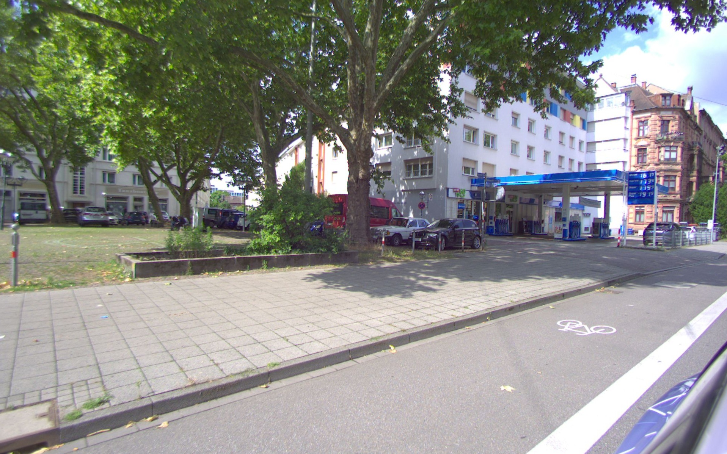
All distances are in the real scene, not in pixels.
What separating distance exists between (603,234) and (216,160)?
36.5m

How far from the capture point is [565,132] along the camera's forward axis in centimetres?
4699

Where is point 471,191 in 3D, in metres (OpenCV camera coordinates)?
(9.51, -3.02, 33.33)

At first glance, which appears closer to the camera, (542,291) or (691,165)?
(542,291)

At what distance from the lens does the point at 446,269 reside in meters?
10.5

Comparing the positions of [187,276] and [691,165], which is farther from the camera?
[691,165]

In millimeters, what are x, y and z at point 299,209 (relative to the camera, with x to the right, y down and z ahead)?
(-1694, -437, 9834)

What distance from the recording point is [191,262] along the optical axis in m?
7.92

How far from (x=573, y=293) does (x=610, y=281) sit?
8.13 ft

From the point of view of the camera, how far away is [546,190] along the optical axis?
38371mm

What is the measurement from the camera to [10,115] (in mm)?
35957

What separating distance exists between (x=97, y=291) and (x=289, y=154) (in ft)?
212

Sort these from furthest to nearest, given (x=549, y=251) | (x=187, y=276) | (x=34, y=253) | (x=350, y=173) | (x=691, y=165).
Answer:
1. (x=691, y=165)
2. (x=549, y=251)
3. (x=350, y=173)
4. (x=34, y=253)
5. (x=187, y=276)

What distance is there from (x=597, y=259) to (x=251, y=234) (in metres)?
13.5

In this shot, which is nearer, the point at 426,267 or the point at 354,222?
the point at 426,267

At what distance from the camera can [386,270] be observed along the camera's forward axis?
9.76 meters

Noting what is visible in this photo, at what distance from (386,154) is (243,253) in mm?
27907

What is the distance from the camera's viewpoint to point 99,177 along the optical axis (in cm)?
4988

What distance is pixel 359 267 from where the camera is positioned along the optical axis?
9.91 m

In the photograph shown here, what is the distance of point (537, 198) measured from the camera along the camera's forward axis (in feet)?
137

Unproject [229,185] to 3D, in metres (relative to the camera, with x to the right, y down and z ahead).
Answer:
(-13.34, -4.01, 37.14)

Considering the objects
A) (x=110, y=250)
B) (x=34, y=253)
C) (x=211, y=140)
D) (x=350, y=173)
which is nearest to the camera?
(x=34, y=253)

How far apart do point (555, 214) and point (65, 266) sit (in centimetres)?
4756
